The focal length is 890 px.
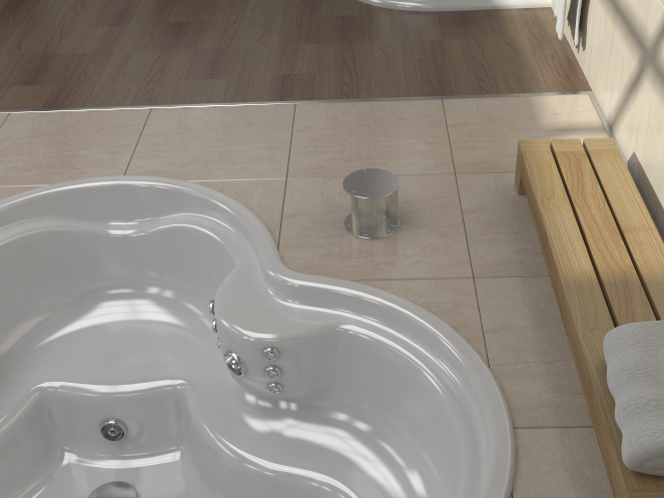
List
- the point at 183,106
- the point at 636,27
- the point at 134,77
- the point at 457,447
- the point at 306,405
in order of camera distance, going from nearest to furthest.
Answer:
the point at 457,447 < the point at 306,405 < the point at 636,27 < the point at 183,106 < the point at 134,77

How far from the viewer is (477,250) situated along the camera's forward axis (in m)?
2.31

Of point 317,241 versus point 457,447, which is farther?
point 317,241

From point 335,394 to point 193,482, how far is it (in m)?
0.54

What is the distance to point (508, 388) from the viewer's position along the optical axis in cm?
190

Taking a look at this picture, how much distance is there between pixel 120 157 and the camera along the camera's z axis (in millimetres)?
2792

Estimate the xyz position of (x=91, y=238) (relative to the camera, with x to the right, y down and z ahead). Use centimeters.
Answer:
(-73, -3, 267)

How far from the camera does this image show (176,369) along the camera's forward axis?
2.57m

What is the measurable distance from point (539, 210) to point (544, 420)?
0.59 meters

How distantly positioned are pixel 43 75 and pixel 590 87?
78.4 inches

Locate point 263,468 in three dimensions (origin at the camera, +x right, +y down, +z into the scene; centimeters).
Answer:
(-17, 56, 227)

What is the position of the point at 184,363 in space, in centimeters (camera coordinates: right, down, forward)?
(-43, 33, 259)

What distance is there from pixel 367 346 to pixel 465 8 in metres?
2.00

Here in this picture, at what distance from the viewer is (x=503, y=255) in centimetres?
229

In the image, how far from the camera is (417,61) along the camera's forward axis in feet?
10.7

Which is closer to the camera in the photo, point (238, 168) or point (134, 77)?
point (238, 168)

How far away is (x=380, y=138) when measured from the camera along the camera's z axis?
2.82 metres

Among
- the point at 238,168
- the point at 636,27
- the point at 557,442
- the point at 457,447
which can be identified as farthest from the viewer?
the point at 238,168

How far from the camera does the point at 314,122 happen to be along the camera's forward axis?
292 cm

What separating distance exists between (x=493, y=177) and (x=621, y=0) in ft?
2.17

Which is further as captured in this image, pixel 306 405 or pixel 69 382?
pixel 69 382

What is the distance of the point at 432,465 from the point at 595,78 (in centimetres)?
152

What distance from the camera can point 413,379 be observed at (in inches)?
81.8
